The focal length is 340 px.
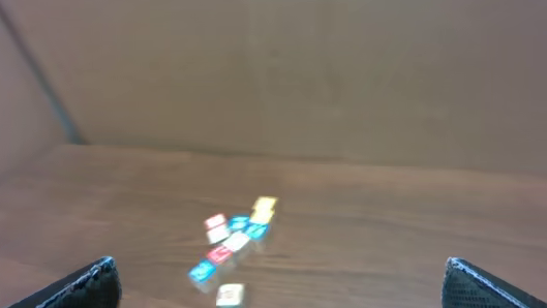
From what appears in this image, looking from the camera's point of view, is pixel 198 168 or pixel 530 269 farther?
pixel 198 168

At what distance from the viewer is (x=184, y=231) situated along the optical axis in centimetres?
61.8

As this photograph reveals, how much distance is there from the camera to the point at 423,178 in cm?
61.9

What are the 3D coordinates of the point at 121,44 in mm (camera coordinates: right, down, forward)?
(-340, -245, 753)

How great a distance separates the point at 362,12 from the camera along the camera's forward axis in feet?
1.727

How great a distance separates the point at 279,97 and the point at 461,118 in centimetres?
33.2

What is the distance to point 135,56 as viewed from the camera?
0.756 m

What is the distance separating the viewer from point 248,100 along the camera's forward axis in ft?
2.322

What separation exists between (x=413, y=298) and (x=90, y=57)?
84.8cm

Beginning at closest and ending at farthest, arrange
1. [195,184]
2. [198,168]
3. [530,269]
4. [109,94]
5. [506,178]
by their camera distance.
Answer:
[530,269]
[506,178]
[195,184]
[198,168]
[109,94]

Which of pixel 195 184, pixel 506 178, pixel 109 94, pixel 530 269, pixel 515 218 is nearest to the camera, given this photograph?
pixel 530 269

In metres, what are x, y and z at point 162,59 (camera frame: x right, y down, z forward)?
(-0.240, -0.206, 0.733)

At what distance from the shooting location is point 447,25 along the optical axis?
0.493m

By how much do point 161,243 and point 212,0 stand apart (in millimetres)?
447

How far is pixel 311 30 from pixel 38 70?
0.793 meters

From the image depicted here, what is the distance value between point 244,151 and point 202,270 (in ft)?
1.157

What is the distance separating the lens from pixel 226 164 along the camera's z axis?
777 mm

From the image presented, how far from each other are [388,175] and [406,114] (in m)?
0.124

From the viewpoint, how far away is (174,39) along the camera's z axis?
0.690 m

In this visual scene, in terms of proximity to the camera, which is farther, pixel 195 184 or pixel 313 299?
pixel 195 184

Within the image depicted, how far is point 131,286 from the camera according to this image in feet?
1.750

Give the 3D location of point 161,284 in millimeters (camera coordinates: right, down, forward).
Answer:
(-174, 205, 526)

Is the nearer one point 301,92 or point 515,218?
point 515,218
